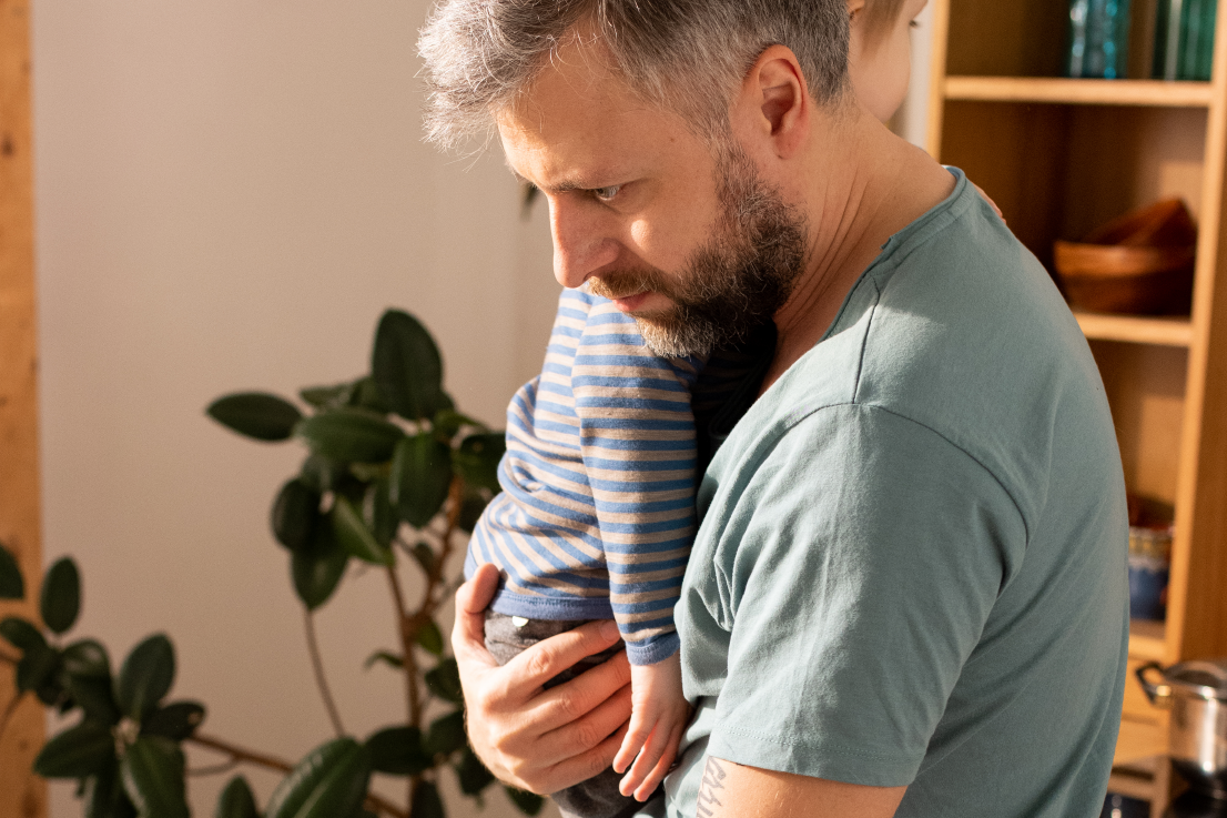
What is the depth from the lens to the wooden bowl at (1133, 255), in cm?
237.5
